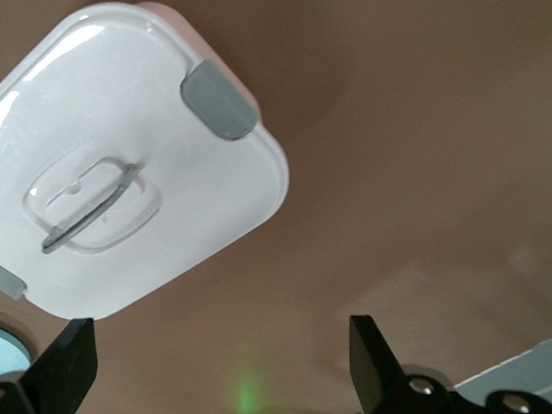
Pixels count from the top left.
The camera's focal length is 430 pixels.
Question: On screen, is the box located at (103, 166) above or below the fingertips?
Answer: Above.

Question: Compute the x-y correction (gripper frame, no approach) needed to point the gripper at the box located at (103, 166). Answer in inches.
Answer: Left: 4.5 in, up: 1.4 in.

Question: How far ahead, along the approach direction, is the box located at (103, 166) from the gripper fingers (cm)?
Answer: 21.5 cm.

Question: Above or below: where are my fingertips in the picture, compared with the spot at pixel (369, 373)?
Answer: Above.

